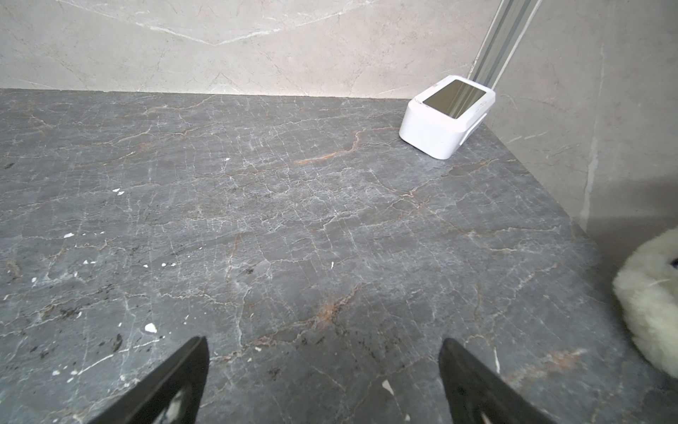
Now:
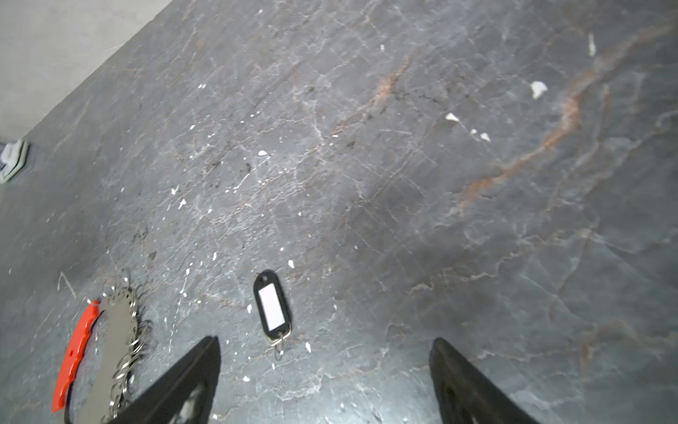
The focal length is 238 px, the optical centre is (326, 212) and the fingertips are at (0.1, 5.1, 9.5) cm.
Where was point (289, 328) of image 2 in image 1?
out of view
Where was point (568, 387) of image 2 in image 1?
out of view
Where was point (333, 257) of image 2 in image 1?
out of view
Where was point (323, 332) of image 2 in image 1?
out of view
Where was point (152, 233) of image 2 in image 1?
out of view
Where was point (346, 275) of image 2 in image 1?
out of view
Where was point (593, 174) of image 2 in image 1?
out of view
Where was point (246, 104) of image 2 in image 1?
[164, 245]
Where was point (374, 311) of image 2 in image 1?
out of view
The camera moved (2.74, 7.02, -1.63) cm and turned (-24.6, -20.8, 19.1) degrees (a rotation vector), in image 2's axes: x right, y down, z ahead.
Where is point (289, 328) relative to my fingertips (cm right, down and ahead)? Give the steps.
Same point in image 1: out of view, so can't triangulate
Estimated depth ≈ 17.6 cm
Right of the camera ≈ -2.7 cm
Down from the camera ≈ 8.0 cm
From the fingertips = (right, down, depth) - fingertips = (-2.7, 8.0, 17.6) - (0.1, 5.1, 9.5) = (-2.8, 2.9, 8.1) cm
Between the fingers? no
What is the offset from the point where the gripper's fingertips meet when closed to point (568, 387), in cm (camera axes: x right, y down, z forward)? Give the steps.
Same point in image 1: out of view, so can't triangulate
Estimated depth ≈ 11.3 cm
Right of the camera ≈ 11.5 cm
Down from the camera ≈ 7.8 cm
From the fingertips = (right, down, depth) - fingertips = (11.5, 7.8, 11.3) - (0.1, 5.1, 9.5) = (11.4, 2.7, 1.8) cm
Between the fingers? no
